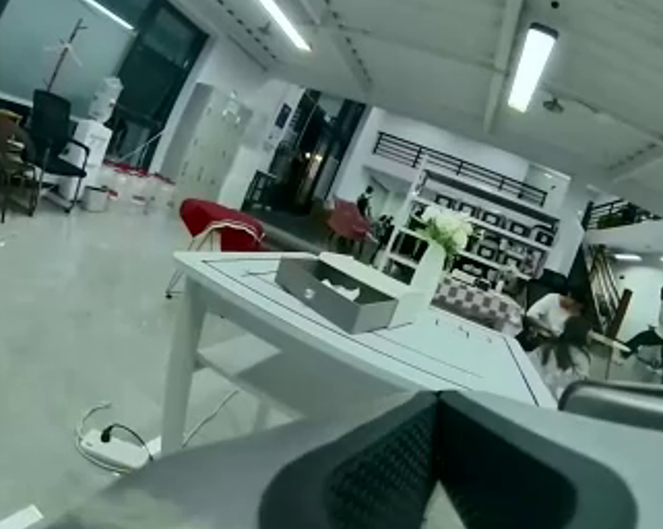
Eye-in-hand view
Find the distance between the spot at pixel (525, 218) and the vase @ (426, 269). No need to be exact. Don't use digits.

Three hundred three centimetres

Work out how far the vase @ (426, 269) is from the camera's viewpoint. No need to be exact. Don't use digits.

Eighty-three centimetres

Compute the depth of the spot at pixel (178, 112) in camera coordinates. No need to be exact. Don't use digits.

Three hundred ninety-nine centimetres

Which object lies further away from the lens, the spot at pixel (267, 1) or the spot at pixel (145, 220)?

The spot at pixel (145, 220)

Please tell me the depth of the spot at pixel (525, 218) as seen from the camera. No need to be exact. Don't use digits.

Three hundred eight centimetres

